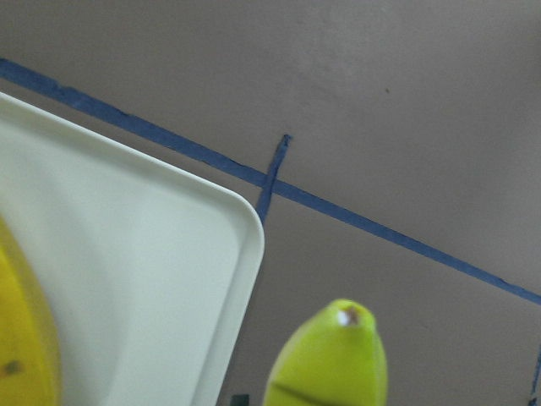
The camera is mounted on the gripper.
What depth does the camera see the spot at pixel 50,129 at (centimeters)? approximately 20.0 cm
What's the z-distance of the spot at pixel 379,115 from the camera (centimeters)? approximately 31.3 cm
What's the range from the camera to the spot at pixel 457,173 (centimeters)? approximately 36.2 cm
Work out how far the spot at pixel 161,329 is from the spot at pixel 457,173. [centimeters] approximately 28.9 cm
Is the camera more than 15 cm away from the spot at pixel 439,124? yep
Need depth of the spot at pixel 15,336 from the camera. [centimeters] approximately 17.0 cm
